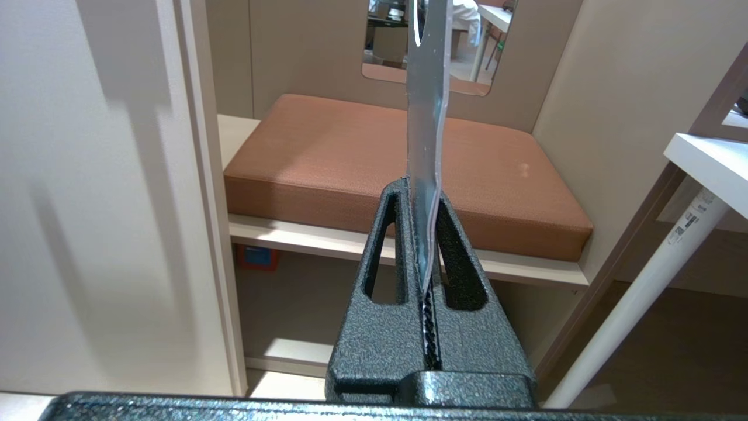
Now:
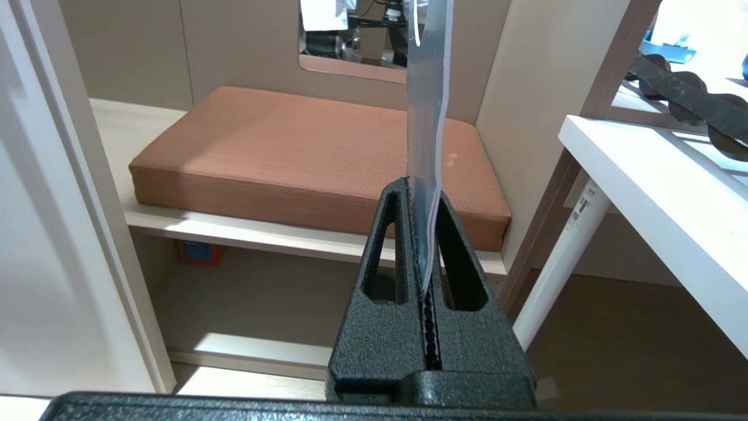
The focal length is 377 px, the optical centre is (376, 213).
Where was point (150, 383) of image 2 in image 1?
[229, 387]
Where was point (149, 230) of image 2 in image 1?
[242, 239]
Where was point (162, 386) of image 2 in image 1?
[239, 390]
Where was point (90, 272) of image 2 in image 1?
[195, 282]
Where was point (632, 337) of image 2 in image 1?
[679, 343]
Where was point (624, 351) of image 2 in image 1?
[673, 357]
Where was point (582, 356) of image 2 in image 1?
[632, 362]
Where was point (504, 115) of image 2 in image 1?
[575, 127]
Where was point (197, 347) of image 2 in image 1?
[267, 353]
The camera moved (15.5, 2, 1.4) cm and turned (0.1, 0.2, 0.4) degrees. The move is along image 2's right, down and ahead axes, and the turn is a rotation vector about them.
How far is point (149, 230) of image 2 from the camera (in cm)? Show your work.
Same point in image 1: (242, 239)
Lens distortion: small
With the camera's turn undone = (242, 239) rotated by (-0.1, -0.2, -0.4) degrees = (241, 241)
Parallax in x = 241 − 149 = 92 px
Pixels from centre = 241 − 376 = -135 px
Depth = (focal length × move right − pixels from centre × move ahead) / parallax = (377 × 15.5 − (-135) × 1.4) / 92 = (5843.5 − (-189)) / 92 = 6032.5 / 92 = 65.6 cm
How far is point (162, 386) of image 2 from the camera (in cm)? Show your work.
Same point in image 1: (239, 390)
Lens distortion: small
With the camera's turn undone = (239, 390) rotated by (-0.1, -0.2, -0.4) degrees = (239, 392)
Parallax in x = 239 − 162 = 77 px
Pixels from centre = 239 − 376 = -137 px
Depth = (focal length × move right − pixels from centre × move ahead) / parallax = (377 × 15.5 − (-137) × 1.4) / 77 = (5843.5 − (-191.8)) / 77 = 6035.3 / 77 = 78.4 cm
